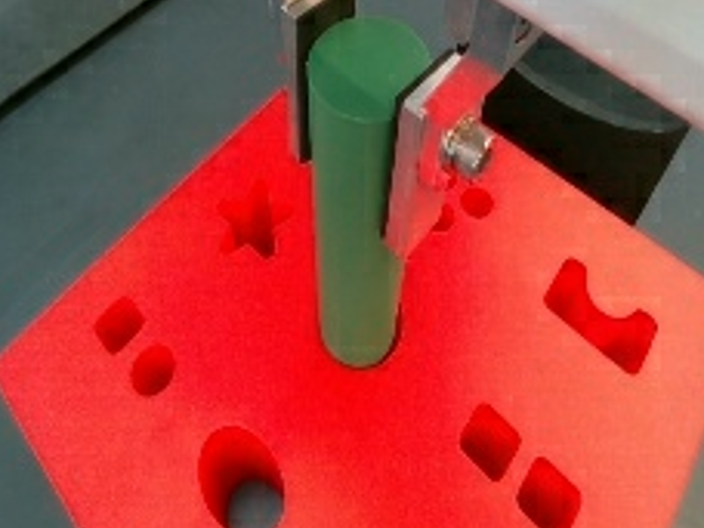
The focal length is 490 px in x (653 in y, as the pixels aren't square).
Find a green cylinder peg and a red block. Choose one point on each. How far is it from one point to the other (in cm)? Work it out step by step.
Green cylinder peg: pixel (350, 186), depth ≈ 13.0 cm
Red block: pixel (162, 418), depth ≈ 18.8 cm
Gap in the image plane ≈ 9.3 cm
Depth gap = 18.8 - 13.0 = 5.8 cm
Distance = sqrt(gap in the image plane^2 + depth gap^2) = sqrt(9.3^2 + 5.8^2) = 11.0 cm
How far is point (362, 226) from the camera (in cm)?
14.0
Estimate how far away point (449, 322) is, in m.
0.203
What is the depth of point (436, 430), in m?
0.183
